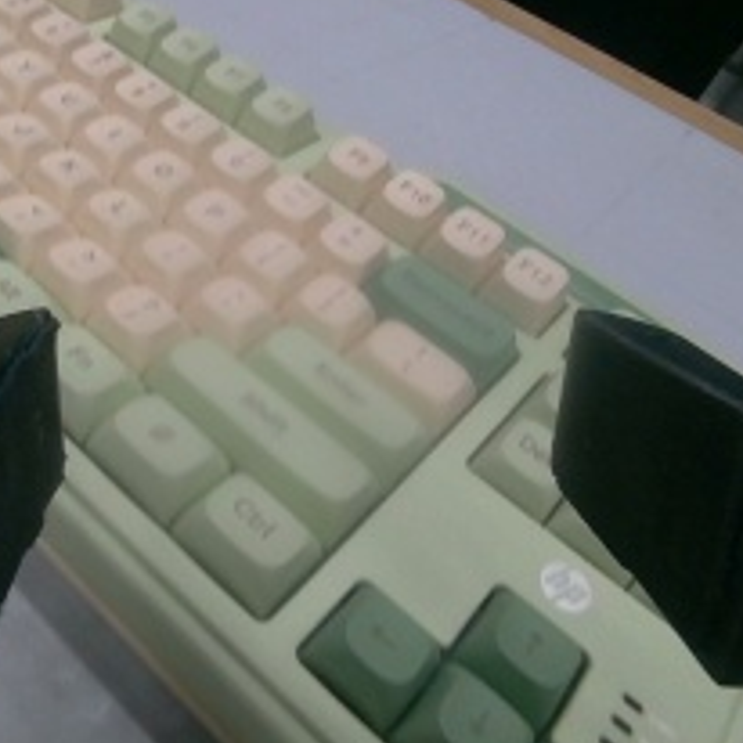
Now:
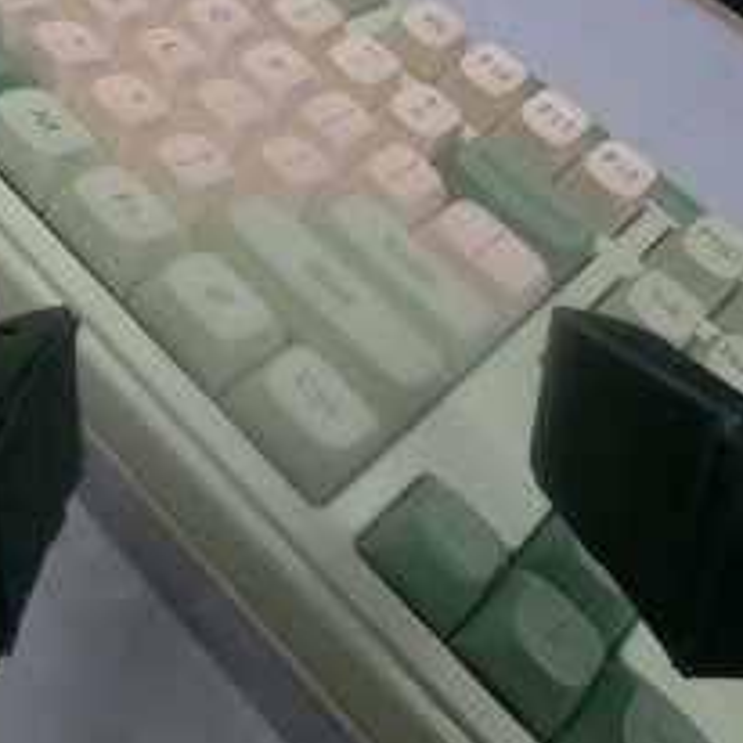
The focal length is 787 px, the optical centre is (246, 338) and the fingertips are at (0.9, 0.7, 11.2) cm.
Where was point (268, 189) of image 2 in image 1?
[209, 330]
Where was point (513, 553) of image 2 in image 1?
[446, 649]
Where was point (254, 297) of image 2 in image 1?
[196, 432]
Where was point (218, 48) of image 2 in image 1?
[161, 203]
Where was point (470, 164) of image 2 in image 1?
[395, 285]
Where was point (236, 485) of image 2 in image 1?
[186, 607]
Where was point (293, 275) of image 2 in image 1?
[232, 409]
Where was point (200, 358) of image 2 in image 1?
[149, 493]
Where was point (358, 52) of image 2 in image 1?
[289, 191]
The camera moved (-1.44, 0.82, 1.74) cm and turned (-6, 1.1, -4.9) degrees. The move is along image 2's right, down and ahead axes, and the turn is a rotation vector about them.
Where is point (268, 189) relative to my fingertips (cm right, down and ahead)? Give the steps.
In image 1: (209, 330)
Lens distortion: small
With the camera's turn undone = (209, 330) rotated by (6, -1.1, 4.9) degrees = (198, 243)
Disparity in x = 198 - 268 = -70 px
Pixels from centre = 198 - 246 = -48 px
Depth = (focal length * move right - pixels from centre * move ahead) / disparity = (787 * (-1.44) - (-48) * 1.74) / (-70) = (-1133.28 - (-83.52)) / (-70) = -1049.76 / (-70) = 15.0 cm
Right of the camera = (x - centre x) * depth / focal length = (268 - 246) * 15.0 / 787 = 0.4 cm
Down from the camera = (y - centre y) * depth / focal length = (189 - 338) * 15.0 / 787 = -2.8 cm
Offset = (right, down, depth) - fingertips = (0.4, -2.8, 15.0) - (0.9, 0.7, 11.2) = (-0.5, -3.5, 3.8) cm
Between the fingers? no
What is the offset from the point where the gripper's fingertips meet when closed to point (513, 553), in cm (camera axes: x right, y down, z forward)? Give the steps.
In image 1: (446, 649)
Lens distortion: small
With the camera's turn undone = (446, 649) rotated by (6, -1.1, 4.9) degrees = (400, 571)
Disparity in x = 400 - 513 = -113 px
Pixels from centre = 400 - 246 = 154 px
Depth = (focal length * move right - pixels from centre * move ahead) / disparity = (787 * (-1.44) - 154 * 1.74) / (-113) = (-1133.28 - 267.96) / (-113) = -1401.24 / (-113) = 12.4 cm
Right of the camera = (x - centre x) * depth / focal length = (513 - 246) * 12.4 / 787 = 4.2 cm
Down from the camera = (y - centre y) * depth / focal length = (553 - 338) * 12.4 / 787 = 3.4 cm
Offset = (right, down, depth) - fingertips = (4.2, 3.4, 12.4) - (0.9, 0.7, 11.2) = (3.3, 2.7, 1.2) cm
Between the fingers? no
